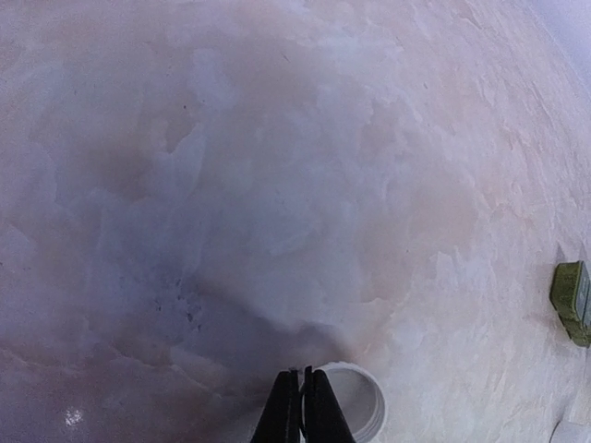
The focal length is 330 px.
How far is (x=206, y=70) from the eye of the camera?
0.334ft

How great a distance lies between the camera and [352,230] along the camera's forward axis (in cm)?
11.8

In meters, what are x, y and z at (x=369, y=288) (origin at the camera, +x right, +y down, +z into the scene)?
(0.027, 0.025, 0.118)

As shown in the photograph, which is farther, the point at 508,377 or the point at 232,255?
the point at 508,377

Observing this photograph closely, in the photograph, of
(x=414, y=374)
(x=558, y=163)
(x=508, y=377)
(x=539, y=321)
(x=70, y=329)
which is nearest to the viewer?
(x=70, y=329)

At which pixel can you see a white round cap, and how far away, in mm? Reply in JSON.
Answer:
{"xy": [357, 407], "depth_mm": 95}

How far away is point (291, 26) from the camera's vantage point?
0.392 feet

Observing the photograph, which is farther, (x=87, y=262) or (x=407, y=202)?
(x=407, y=202)

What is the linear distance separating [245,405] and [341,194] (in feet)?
0.264

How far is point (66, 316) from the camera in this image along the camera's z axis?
0.075m

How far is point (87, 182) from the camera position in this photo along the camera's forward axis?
0.082 meters

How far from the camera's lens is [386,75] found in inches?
5.43

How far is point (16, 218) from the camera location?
0.071 metres

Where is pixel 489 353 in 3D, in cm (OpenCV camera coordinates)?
(10.6, 7.2, 14.8)

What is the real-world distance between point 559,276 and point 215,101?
0.254 metres

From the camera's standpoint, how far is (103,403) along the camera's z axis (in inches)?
2.94

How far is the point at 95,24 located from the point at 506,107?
0.245 m

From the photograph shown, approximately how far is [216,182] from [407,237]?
0.259ft
